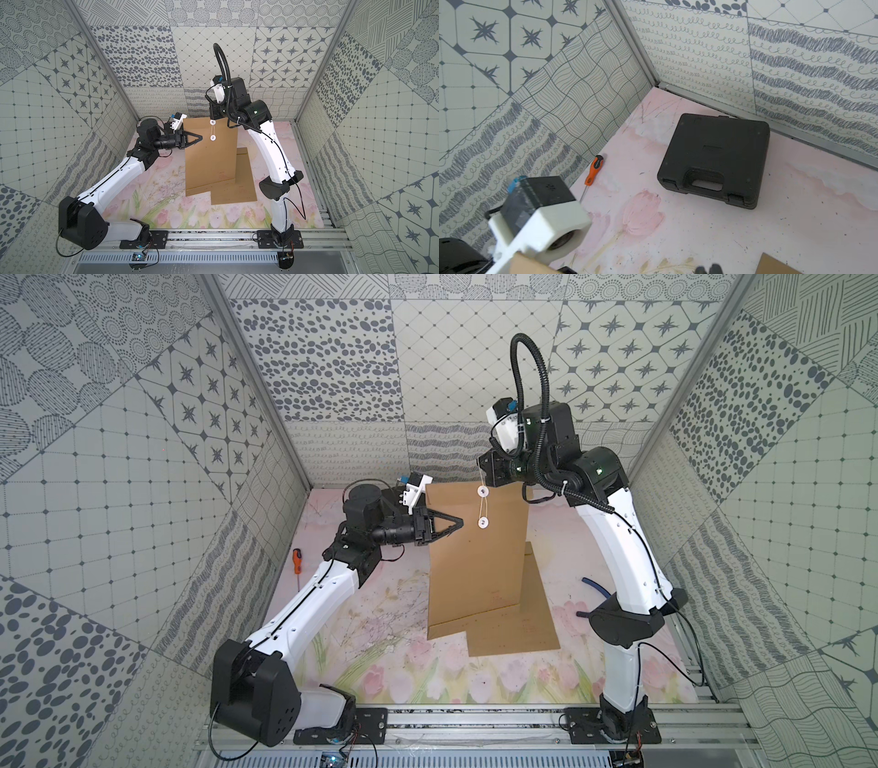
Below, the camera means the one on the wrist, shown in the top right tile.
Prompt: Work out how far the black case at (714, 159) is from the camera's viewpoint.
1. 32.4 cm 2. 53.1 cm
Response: 2

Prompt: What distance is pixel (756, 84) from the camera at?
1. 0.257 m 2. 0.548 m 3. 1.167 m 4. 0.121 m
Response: 2

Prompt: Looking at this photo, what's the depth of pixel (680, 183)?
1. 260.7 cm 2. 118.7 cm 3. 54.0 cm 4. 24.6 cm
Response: 3

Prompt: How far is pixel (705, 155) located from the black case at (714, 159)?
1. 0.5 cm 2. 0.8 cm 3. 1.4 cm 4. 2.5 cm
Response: 4

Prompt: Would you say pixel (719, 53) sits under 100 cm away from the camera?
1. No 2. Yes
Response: 2

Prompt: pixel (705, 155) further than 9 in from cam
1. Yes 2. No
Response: 1

